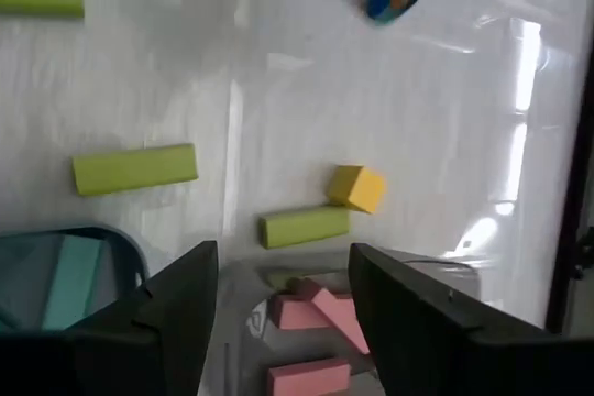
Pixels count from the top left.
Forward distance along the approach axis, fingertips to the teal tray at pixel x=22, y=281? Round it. 9 centimeters.
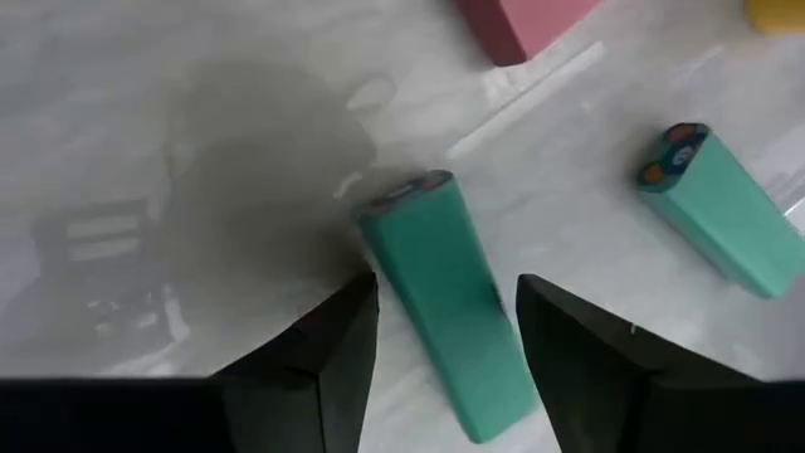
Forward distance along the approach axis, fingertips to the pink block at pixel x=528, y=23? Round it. 1 centimeter.
